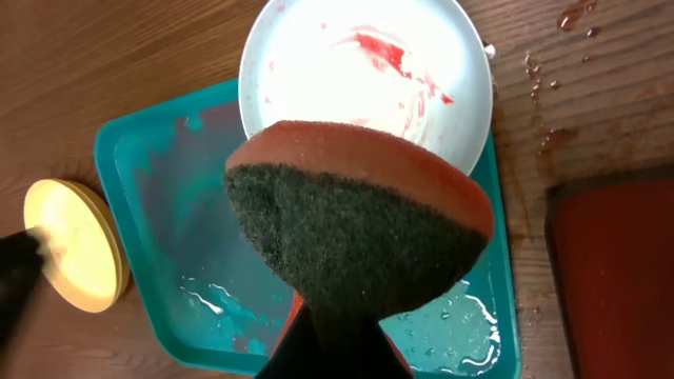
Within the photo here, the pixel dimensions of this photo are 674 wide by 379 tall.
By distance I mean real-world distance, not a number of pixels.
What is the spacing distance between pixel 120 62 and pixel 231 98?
0.495ft

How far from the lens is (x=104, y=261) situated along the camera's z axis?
0.446m

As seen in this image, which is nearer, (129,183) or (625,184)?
(625,184)

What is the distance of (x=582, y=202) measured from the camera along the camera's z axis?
22.7 centimetres

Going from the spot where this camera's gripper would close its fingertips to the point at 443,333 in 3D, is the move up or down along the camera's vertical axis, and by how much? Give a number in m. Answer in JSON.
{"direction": "down", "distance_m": 0.089}

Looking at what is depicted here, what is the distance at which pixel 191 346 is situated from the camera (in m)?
0.429

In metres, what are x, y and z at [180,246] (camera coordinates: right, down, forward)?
(-0.176, 0.067, 0.391)

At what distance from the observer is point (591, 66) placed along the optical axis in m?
0.210

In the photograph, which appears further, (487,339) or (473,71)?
(487,339)

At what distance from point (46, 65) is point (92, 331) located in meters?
0.382

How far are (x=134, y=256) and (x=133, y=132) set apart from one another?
0.493 feet

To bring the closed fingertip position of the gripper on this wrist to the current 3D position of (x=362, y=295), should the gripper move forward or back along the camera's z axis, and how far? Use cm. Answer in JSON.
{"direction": "back", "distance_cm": 2.3}

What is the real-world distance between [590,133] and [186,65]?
33.7cm

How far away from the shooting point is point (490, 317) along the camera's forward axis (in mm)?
271

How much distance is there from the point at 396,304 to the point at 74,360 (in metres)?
0.709

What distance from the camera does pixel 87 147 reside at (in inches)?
16.42

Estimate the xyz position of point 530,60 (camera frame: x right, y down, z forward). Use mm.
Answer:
(128, -84, 222)

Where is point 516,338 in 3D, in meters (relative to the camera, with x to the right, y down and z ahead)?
(0.142, 0.117, 0.263)

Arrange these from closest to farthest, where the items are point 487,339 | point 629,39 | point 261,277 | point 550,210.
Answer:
point 629,39, point 550,210, point 487,339, point 261,277

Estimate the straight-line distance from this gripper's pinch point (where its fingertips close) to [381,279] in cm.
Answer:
3.0

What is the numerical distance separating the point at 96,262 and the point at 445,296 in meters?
0.447

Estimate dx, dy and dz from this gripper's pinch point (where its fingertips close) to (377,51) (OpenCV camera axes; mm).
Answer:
(31, -131, 145)

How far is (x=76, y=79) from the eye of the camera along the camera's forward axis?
0.395 m

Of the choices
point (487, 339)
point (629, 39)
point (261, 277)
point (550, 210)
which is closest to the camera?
point (629, 39)

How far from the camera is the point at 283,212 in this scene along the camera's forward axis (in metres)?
0.072

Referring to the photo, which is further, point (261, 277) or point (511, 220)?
point (261, 277)

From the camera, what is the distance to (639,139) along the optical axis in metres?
0.210
